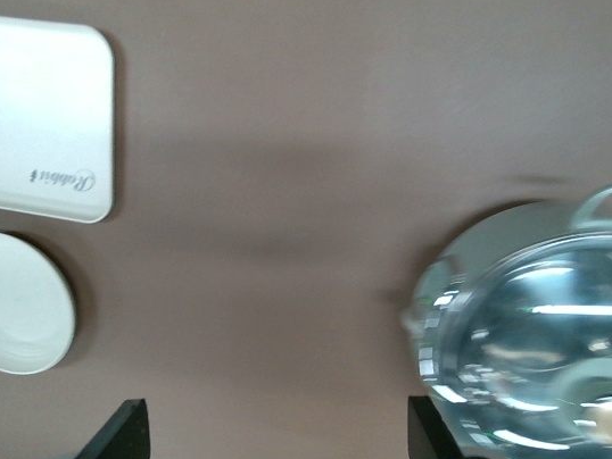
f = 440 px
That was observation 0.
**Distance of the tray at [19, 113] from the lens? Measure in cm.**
52.5

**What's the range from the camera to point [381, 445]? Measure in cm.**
54.5

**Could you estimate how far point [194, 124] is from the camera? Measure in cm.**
49.2

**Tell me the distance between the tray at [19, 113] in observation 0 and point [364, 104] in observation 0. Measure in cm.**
40.6

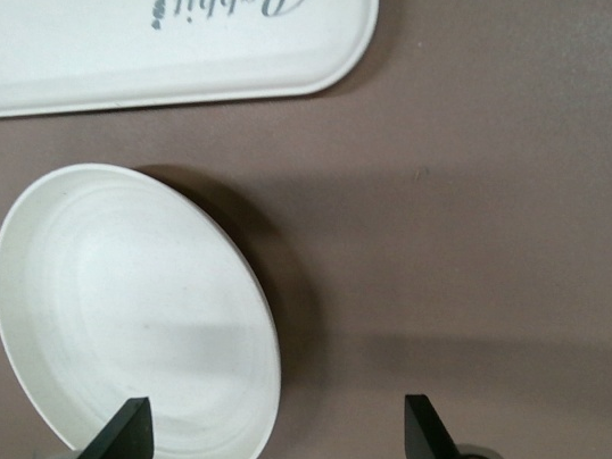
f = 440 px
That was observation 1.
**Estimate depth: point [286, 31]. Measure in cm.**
19.7

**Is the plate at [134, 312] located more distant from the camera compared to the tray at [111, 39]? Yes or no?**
Yes

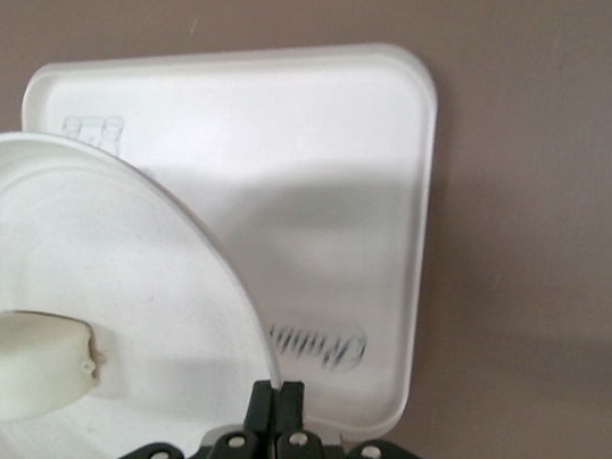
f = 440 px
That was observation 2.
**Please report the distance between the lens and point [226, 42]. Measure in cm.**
27.7

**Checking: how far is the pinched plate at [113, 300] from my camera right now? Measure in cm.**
19.7

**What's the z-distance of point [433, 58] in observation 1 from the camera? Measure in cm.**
18.2

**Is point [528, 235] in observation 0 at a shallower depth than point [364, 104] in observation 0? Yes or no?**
Yes

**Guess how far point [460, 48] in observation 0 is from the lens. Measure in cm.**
42.5

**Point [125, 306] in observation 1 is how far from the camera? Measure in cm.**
27.1

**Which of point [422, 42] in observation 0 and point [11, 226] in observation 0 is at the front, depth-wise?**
point [422, 42] in observation 0

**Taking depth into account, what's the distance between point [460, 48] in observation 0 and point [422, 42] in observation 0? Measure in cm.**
3.6

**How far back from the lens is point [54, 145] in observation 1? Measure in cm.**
26.7

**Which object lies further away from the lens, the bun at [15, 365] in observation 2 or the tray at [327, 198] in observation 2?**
tray

